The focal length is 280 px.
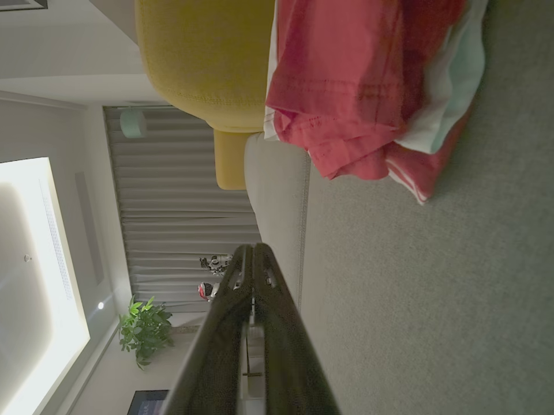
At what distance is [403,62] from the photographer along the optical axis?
0.142 metres

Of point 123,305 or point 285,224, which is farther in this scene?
point 123,305

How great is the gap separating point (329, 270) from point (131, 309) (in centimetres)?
394.3

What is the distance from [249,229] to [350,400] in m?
3.819

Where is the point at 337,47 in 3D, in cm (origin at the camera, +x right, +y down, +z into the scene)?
(2.9, -7.7, 14.5)

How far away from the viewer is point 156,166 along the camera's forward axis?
146.01 inches

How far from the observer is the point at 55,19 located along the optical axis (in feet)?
4.888

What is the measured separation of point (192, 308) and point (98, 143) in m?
2.674

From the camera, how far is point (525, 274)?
0.124m

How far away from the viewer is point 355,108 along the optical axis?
0.457ft

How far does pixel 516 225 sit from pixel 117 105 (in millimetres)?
4052

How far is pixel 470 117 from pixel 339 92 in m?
0.065

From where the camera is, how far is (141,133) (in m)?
3.134

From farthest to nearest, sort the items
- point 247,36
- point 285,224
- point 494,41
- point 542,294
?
point 285,224
point 247,36
point 494,41
point 542,294

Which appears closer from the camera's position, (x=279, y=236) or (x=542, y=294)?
(x=542, y=294)

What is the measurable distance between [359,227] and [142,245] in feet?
13.858

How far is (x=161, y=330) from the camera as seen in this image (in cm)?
341.4

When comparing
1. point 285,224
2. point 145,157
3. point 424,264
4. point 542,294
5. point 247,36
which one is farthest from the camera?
point 145,157

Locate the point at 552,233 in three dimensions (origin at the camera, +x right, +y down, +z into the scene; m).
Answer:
(0.106, 0.010, 0.115)

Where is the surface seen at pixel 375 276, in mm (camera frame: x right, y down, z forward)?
(78, 55, 229)

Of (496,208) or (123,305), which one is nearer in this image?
(496,208)

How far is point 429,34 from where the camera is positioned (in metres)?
0.135

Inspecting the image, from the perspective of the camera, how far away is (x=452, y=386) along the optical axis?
6.14 inches
